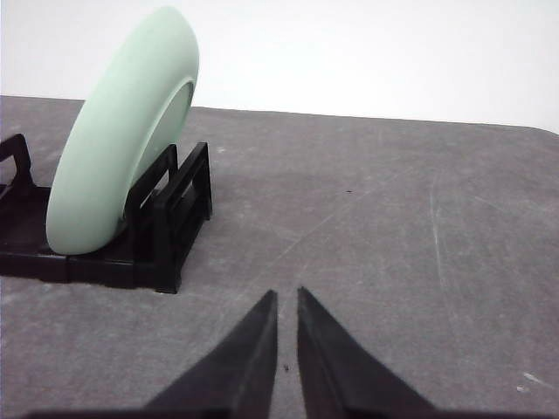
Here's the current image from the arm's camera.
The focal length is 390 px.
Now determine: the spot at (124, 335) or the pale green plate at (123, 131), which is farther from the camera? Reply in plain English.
The spot at (124, 335) is more distant.
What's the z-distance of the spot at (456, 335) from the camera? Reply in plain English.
Its depth is about 11.1 inches.
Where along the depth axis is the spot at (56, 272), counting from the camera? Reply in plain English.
Around 11.9 inches.
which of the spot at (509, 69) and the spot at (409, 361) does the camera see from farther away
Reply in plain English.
The spot at (509, 69) lies farther out.
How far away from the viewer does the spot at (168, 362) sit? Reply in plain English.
It's about 9.9 inches away.
